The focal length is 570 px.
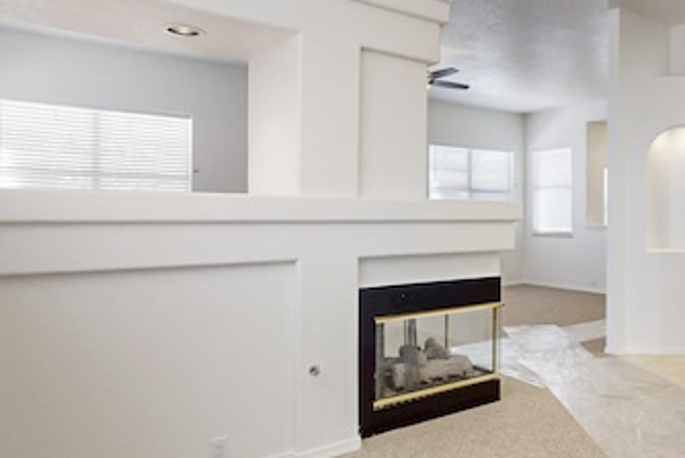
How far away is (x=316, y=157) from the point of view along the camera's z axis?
3021 millimetres

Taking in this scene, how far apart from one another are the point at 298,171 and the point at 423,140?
0.83m

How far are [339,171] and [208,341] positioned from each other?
107cm

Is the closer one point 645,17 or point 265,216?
point 265,216

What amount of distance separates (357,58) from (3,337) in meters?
2.03

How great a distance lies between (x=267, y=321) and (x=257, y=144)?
1.05 m

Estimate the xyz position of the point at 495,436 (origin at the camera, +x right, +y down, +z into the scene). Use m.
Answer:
(0.87, 1.16, 3.14)

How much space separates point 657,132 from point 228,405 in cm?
430

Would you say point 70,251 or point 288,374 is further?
point 288,374

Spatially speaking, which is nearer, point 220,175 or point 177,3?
point 177,3

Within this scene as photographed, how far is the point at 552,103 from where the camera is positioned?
8912mm

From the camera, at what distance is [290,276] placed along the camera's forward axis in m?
2.95

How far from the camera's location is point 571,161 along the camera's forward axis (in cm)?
903

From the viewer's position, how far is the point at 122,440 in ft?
8.50

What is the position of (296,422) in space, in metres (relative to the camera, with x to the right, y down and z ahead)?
(-0.21, 0.97, 2.96)

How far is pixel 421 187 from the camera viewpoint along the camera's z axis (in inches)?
135

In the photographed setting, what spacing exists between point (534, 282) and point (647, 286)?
4838 mm

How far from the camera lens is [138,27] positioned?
2979 millimetres

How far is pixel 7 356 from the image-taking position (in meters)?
2.40

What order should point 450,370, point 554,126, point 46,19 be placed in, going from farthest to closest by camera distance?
point 554,126, point 450,370, point 46,19

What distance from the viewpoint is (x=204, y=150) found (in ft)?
22.5

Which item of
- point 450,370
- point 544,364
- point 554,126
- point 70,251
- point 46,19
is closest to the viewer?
point 70,251

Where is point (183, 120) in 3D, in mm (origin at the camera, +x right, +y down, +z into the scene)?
(-1741, -1243, 6775)
